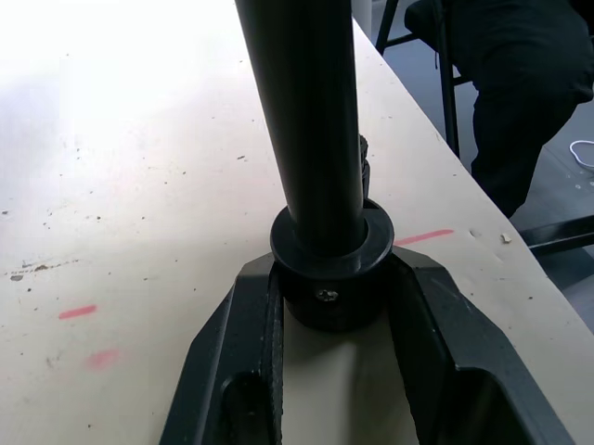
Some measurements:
Measured from the camera, the spot at (142,59) is twenty-one centimetres away.
The estimated distance from the spot at (142,59) to the spot at (419,236) is nineteen centimetres.
From the spot at (450,171) to the spot at (47,206) it is fifteen centimetres.
From the lens, the spot at (47,206) is about fourteen centimetres away.
